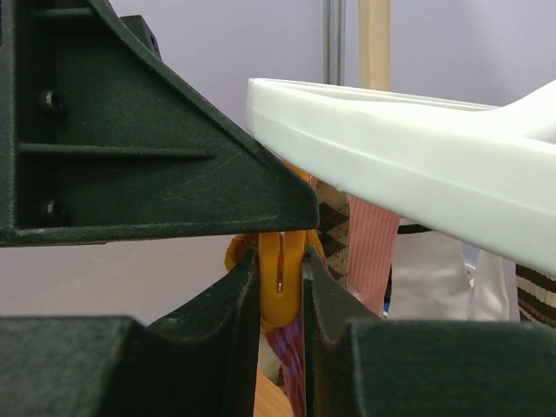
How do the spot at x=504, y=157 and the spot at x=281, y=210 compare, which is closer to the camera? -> The spot at x=504, y=157.
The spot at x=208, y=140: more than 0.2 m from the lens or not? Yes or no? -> No.
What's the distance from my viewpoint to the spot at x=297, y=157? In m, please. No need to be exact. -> Approx. 0.09 m.
